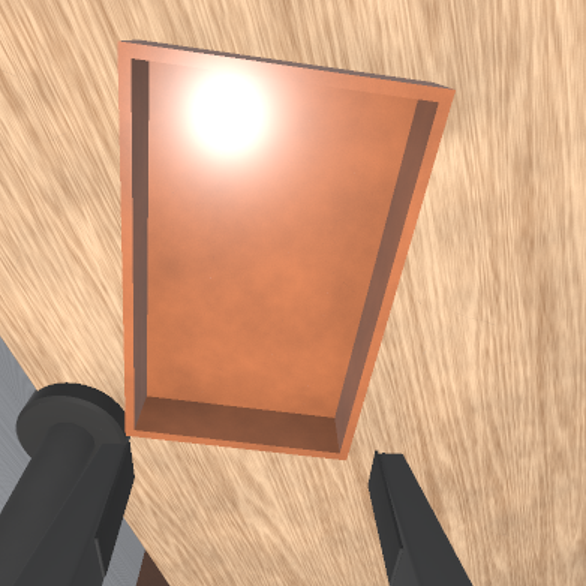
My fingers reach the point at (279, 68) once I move 9 mm to the right, 73 mm up and 191 mm forward.
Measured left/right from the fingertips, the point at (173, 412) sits 70 mm to the left.
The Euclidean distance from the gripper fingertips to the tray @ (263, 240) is 233 mm.
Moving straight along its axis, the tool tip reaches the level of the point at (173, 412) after 215 mm.
